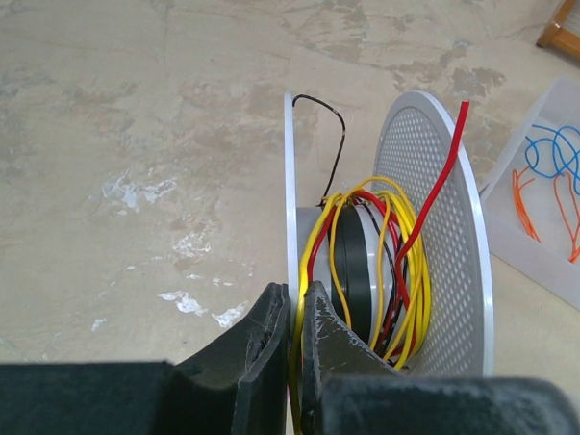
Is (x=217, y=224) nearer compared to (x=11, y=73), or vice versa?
(x=217, y=224)

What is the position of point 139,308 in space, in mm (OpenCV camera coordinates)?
(-125, 76, 355)

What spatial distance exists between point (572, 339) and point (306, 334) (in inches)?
14.03

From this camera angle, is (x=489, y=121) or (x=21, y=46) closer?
(x=489, y=121)

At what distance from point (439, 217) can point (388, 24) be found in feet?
1.234

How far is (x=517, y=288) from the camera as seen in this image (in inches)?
14.10

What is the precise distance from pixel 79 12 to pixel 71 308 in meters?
0.324

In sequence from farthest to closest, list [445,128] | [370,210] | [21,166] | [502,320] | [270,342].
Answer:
1. [21,166]
2. [502,320]
3. [370,210]
4. [445,128]
5. [270,342]

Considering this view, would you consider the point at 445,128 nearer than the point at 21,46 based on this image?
Yes

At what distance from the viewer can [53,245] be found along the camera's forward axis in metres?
0.375

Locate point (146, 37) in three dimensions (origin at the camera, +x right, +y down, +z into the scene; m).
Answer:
(-0.153, -0.194, 0.456)

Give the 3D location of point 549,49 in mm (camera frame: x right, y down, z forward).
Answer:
(300, -194, 454)

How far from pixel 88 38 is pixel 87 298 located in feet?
0.920

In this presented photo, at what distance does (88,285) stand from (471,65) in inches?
17.45

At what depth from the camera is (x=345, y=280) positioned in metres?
0.178

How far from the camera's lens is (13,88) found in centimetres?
43.3

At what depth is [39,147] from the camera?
409mm

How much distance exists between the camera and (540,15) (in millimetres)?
472

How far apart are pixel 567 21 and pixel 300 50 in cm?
31.2

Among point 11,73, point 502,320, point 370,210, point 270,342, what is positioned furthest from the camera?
point 11,73

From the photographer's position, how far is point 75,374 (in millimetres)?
34

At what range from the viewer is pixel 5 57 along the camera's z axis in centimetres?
44.6

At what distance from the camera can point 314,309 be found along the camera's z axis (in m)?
0.110
